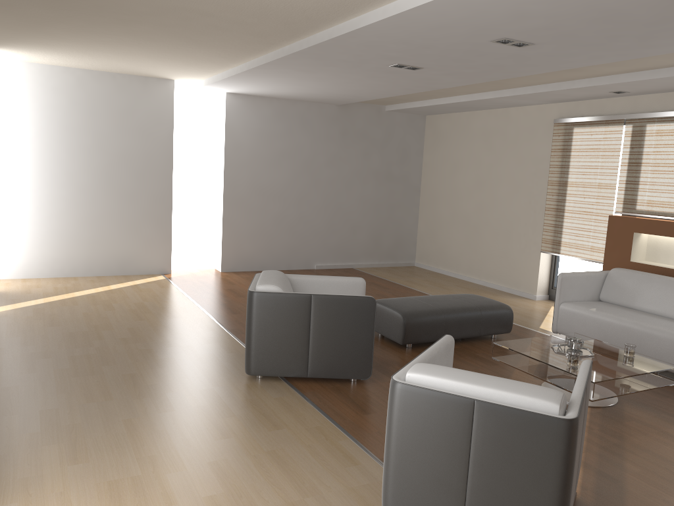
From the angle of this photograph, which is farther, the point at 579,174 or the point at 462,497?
the point at 579,174

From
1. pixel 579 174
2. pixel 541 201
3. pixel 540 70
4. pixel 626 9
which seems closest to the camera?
pixel 626 9

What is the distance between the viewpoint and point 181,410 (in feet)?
11.9

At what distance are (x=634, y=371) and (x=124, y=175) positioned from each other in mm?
6256

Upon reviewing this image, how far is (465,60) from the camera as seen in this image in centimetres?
499

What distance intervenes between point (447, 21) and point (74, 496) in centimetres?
340

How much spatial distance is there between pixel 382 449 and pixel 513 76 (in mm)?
3896

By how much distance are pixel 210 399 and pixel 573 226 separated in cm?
508

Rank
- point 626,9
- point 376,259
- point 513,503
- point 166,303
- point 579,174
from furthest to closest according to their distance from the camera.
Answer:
1. point 376,259
2. point 579,174
3. point 166,303
4. point 626,9
5. point 513,503

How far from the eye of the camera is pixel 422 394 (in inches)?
94.2

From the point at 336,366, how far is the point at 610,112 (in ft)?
15.2

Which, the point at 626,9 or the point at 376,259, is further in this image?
the point at 376,259

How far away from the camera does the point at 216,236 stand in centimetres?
852

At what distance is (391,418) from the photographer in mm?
2474

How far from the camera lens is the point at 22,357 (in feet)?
14.4

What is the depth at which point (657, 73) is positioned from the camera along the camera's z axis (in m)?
5.28

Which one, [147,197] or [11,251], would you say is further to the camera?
[147,197]

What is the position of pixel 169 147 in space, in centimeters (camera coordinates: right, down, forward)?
(-223, -141, 778)

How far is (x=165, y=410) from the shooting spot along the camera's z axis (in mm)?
3609

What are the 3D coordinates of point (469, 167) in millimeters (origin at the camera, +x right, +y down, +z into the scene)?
(1979, -1272, 8711)

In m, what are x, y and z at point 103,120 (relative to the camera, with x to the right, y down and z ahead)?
(-2.94, -1.67, 7.35)

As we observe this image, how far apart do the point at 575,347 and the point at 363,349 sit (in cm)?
158

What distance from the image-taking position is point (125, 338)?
4998 mm
